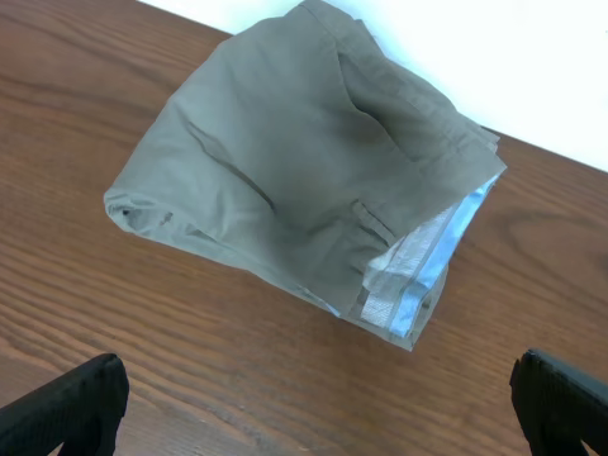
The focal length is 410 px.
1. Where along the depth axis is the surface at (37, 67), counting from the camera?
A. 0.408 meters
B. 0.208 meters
A. 0.408 meters
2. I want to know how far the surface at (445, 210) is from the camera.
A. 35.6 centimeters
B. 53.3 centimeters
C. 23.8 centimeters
A. 35.6 centimeters
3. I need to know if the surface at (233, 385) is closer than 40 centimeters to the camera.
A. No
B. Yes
B. Yes
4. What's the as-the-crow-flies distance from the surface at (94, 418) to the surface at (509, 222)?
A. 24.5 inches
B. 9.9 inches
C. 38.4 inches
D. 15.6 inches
D. 15.6 inches
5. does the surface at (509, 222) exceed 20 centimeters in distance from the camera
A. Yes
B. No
A. Yes
